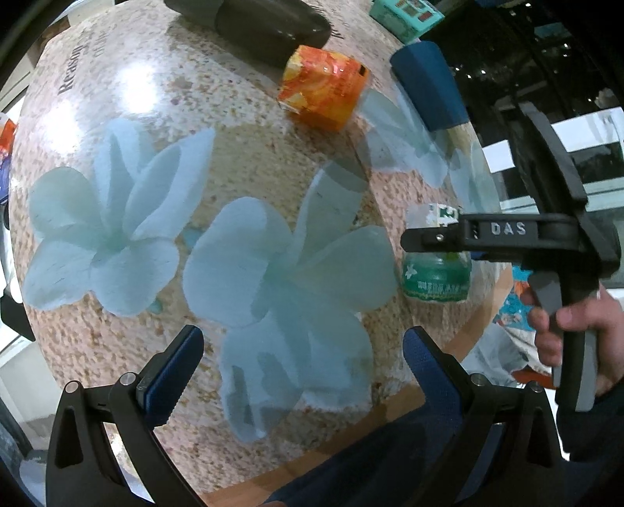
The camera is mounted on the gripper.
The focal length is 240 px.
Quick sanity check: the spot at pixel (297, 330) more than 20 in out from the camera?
no
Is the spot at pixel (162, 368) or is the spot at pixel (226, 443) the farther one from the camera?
the spot at pixel (226, 443)
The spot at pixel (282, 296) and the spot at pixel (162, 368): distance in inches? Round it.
around 4 in
